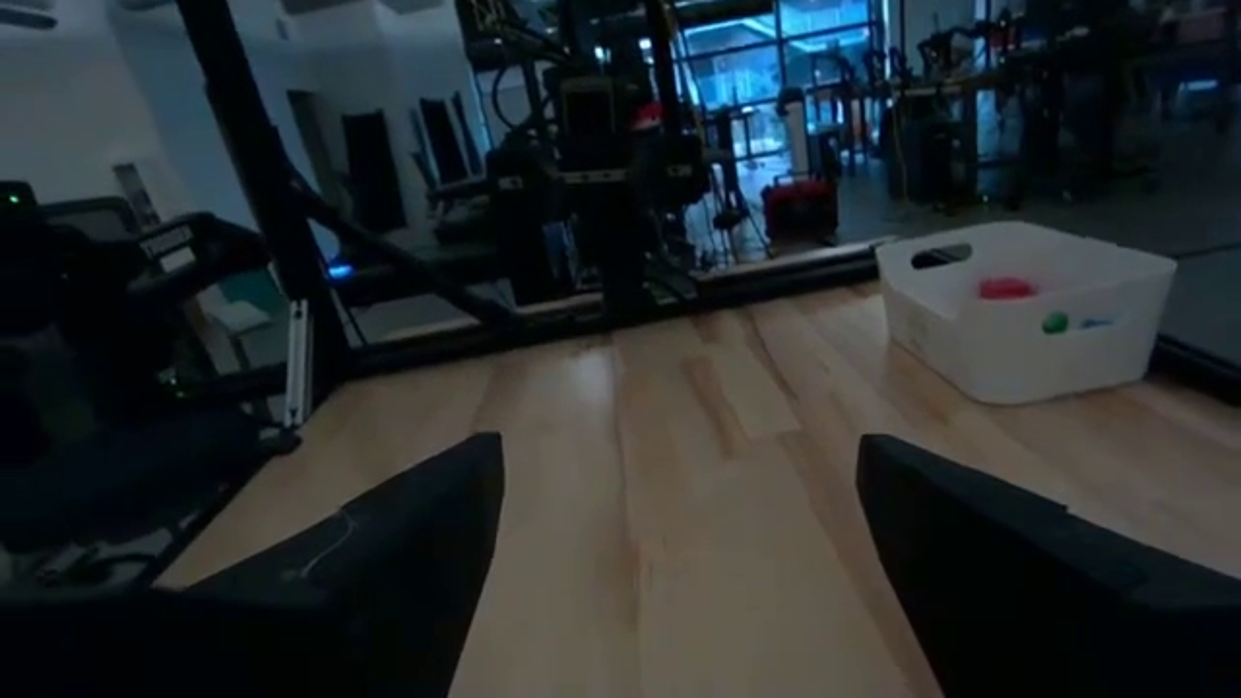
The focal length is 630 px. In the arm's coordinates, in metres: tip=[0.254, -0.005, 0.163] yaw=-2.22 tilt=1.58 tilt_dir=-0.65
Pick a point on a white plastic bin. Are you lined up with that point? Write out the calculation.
White plastic bin: pixel (980, 340)
Spot straight below the gripper: below the image
Offset right in the image ≈ 0.209 m
Offset up in the image ≈ 0.310 m
Image right, in the arm's axes = (cos(yaw), sin(yaw)) = (cos(-2.22), sin(-2.22)) = (-0.605, -0.797)
Image up, in the arm's axes = (-sin(yaw), cos(yaw)) = (0.797, -0.605)
Move = offset right * image right + offset up * image up = 0.209 * (-0.605, -0.797) + 0.310 * (0.797, -0.605) = (0.121, -0.354) m
Goal = tip + move = (0.254, -0.005) + (0.121, -0.354) = (0.375, -0.359) m
Distance to move = sqrt(0.121^2 + (-0.354)^2) = 0.374 m
Lined up (within 0.02 m)? 0.374 >= 0.02, so no
